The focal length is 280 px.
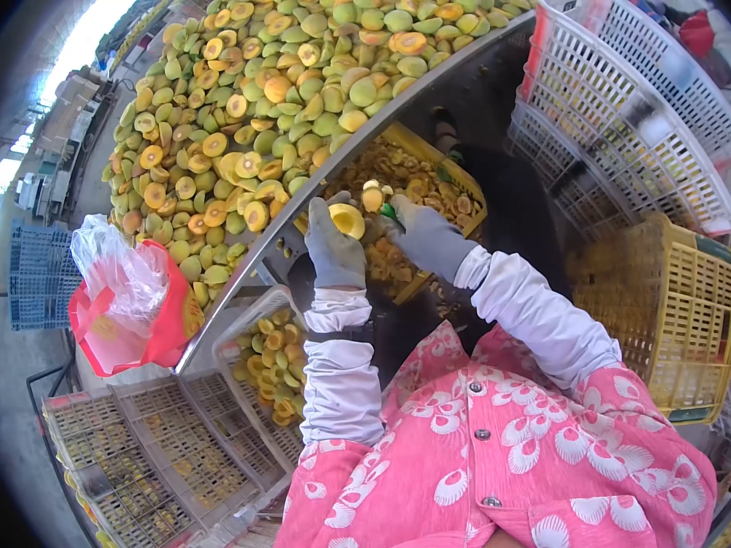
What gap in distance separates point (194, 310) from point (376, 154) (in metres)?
0.61

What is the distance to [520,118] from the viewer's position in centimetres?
56.8

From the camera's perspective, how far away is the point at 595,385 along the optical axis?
0.19 m

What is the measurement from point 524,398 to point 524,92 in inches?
24.32

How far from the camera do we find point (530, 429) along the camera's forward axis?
186mm

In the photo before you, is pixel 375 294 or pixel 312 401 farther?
pixel 375 294

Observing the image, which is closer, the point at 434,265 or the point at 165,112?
the point at 434,265

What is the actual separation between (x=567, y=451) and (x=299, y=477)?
263 millimetres

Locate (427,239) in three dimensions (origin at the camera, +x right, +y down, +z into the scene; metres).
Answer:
(0.073, -0.041, 0.330)

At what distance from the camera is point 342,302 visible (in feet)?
1.06

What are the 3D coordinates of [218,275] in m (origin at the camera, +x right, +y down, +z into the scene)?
(-0.293, -0.001, 0.503)

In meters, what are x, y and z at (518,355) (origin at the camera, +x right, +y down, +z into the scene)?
(0.238, 0.127, 0.380)

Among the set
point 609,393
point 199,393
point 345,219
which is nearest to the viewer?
point 609,393

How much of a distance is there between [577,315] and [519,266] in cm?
9.5

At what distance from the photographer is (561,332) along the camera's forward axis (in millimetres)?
243

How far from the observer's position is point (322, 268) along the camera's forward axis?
0.34m

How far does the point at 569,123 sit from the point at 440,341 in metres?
0.53

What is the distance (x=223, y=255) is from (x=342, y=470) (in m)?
0.47

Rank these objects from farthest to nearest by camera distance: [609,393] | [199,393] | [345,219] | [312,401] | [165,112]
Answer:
[199,393] → [165,112] → [345,219] → [312,401] → [609,393]

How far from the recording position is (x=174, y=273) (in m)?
0.41

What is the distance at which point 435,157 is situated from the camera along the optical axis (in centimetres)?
56.6

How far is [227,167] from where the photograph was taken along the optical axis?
50.8 centimetres
